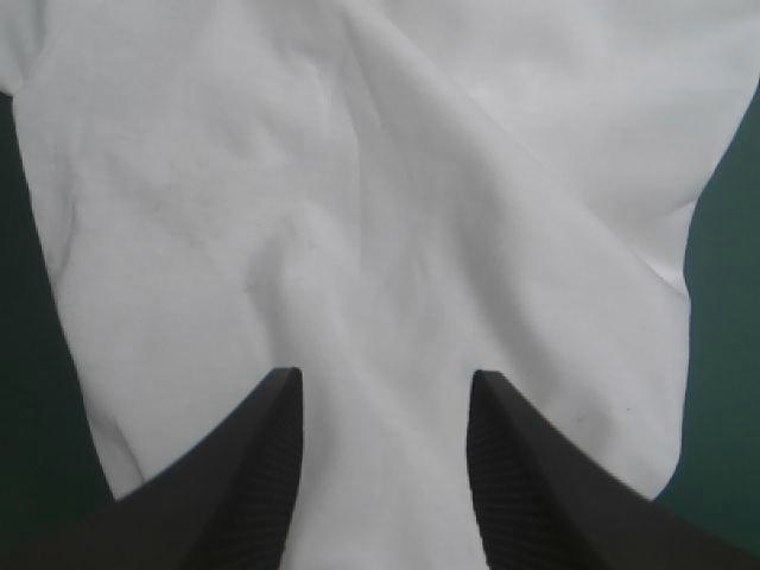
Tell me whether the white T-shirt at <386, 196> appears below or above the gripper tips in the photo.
above
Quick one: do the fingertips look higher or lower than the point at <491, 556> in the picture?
higher
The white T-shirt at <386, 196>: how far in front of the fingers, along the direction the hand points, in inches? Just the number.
4.6
